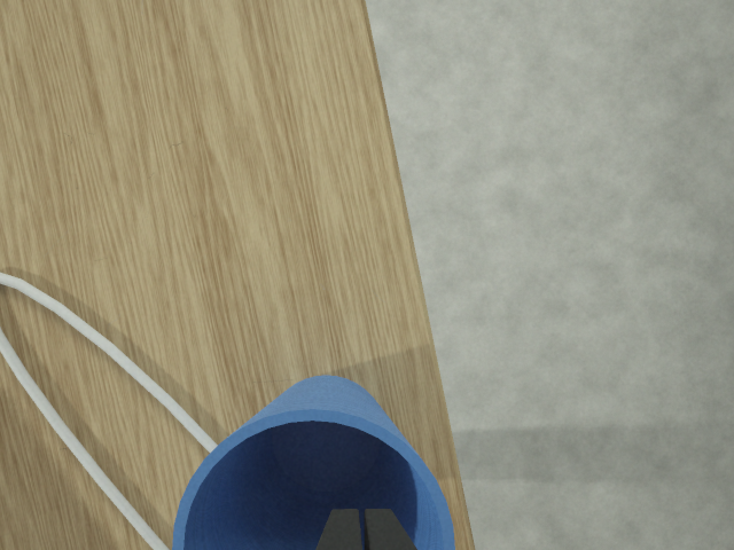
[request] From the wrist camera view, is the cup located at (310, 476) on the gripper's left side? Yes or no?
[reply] yes
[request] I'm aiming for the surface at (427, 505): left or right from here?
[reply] right
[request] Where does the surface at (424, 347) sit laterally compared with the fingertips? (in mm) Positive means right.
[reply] 33
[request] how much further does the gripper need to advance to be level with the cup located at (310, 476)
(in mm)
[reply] 133
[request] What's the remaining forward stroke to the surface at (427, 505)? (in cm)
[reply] 5.4
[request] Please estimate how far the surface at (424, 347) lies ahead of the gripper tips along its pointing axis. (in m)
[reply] 0.137
